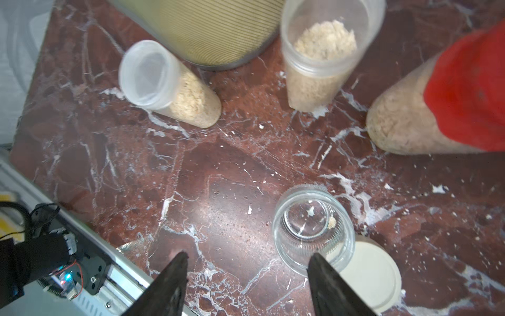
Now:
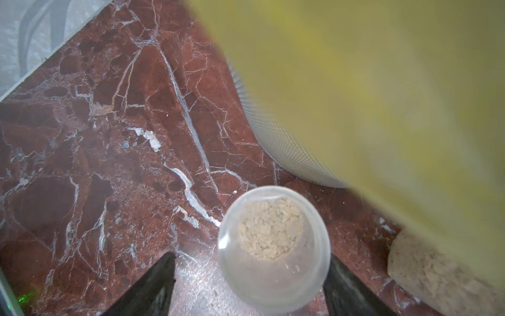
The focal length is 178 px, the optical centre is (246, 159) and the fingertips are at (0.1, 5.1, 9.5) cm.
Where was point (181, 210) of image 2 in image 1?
[150, 130]
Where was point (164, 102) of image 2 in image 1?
[115, 62]
